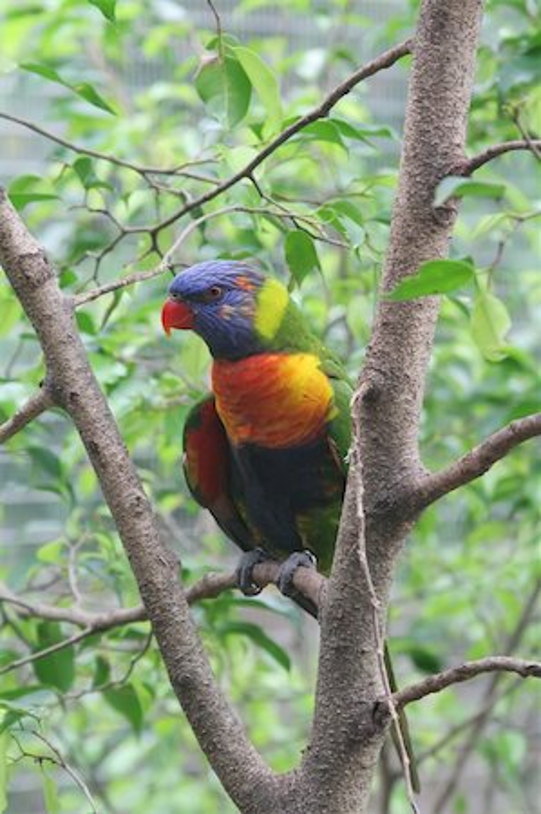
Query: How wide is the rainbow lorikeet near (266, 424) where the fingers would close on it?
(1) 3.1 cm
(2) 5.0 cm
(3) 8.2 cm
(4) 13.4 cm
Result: 3
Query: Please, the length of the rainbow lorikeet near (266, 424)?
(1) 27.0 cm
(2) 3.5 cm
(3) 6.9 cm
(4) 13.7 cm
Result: 1
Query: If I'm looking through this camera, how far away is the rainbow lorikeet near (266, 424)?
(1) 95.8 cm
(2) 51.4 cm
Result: 1
